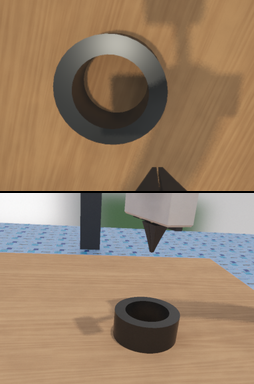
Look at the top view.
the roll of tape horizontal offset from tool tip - Left 58 millimetres.
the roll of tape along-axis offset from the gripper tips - 111 millimetres.
